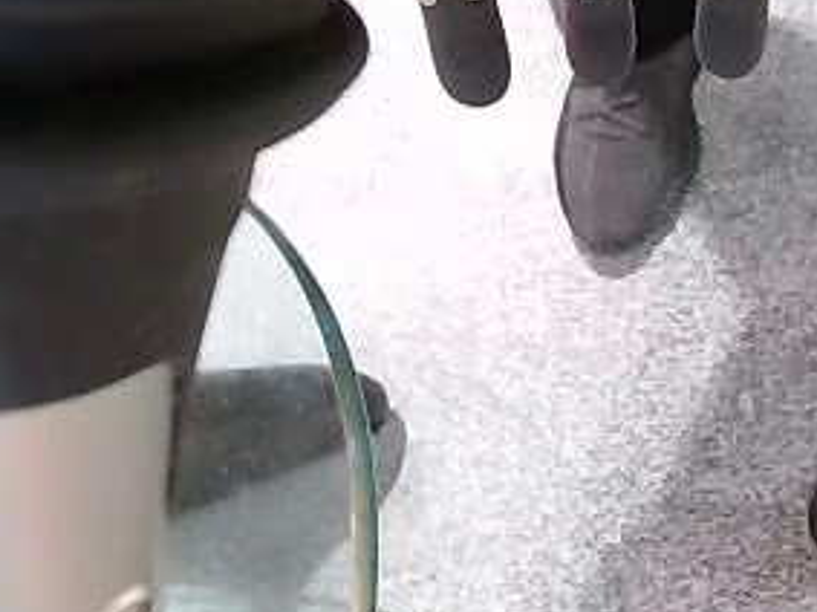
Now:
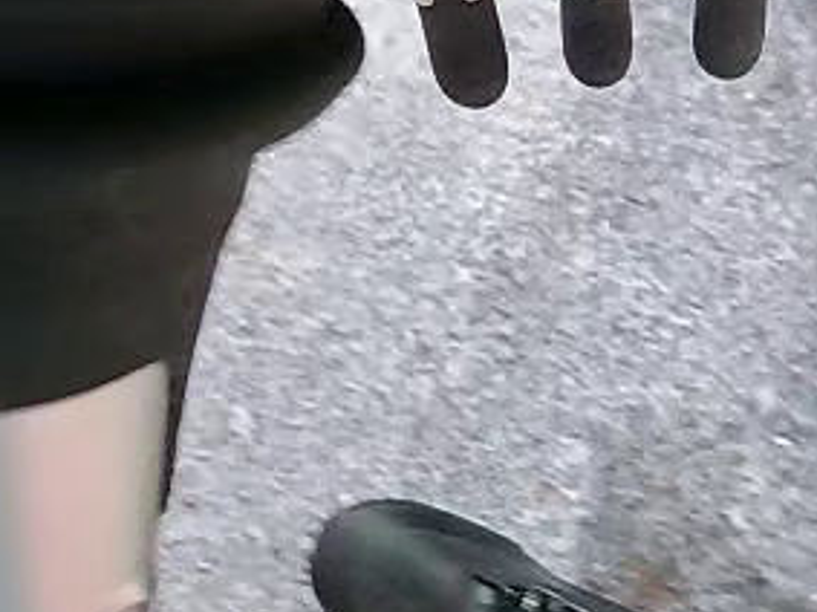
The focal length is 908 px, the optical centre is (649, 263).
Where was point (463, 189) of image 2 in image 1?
out of view
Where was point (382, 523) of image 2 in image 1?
out of view
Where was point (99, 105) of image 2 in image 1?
on the gripper
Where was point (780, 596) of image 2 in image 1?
out of view
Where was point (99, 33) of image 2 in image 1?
on the gripper
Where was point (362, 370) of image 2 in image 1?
out of view
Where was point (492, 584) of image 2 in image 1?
out of view
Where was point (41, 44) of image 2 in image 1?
on the gripper
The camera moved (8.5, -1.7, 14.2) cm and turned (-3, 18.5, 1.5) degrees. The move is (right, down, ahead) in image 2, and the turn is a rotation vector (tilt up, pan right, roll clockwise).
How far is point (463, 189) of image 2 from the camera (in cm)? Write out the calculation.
In image 1: out of view, so can't triangulate
Depth ≈ 54.1 cm
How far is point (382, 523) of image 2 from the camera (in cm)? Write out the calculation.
In image 1: out of view, so can't triangulate
Depth ≈ 46.5 cm
